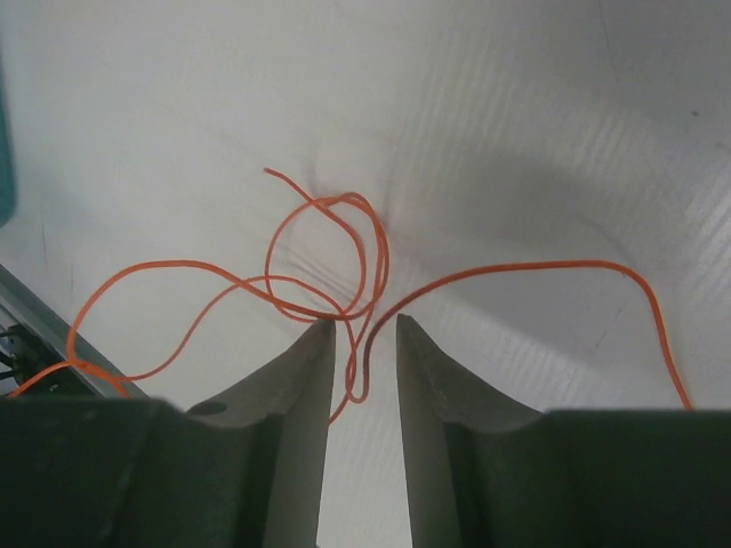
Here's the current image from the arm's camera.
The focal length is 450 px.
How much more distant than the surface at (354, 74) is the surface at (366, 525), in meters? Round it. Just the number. 0.05
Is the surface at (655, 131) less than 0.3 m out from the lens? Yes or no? Yes
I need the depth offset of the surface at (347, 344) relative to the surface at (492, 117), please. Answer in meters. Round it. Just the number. 0.05
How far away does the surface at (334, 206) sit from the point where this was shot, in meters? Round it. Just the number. 0.20
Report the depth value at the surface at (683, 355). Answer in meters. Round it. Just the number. 0.14
